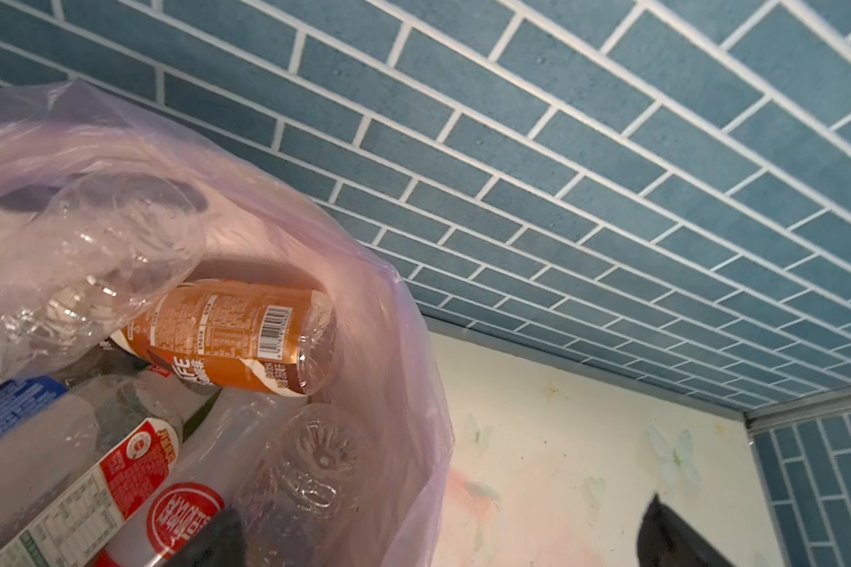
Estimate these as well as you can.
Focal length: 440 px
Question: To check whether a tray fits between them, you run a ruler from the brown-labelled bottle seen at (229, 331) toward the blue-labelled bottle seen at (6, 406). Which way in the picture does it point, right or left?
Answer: Left

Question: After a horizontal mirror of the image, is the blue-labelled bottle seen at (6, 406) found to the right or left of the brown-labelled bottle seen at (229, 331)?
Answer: Right

